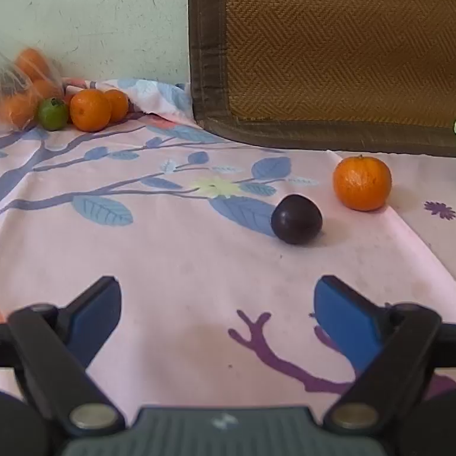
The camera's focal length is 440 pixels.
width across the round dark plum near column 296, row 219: 2.9 cm
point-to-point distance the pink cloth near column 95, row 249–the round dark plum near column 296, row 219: 10.8 cm
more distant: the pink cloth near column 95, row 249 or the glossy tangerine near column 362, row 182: the glossy tangerine
